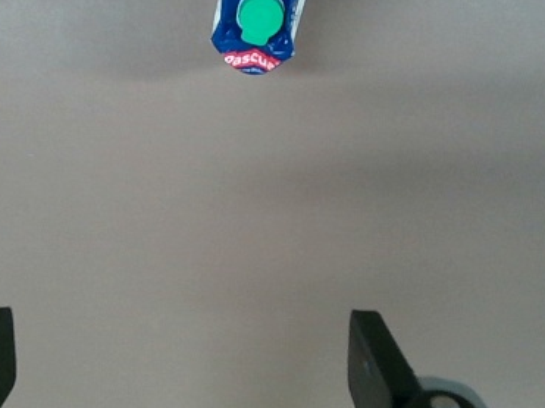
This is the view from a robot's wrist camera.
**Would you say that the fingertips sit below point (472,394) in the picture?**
No.

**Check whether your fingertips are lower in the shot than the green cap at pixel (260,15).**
Yes.

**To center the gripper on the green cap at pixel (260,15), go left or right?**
Right.

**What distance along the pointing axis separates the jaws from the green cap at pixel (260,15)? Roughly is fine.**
24 cm.

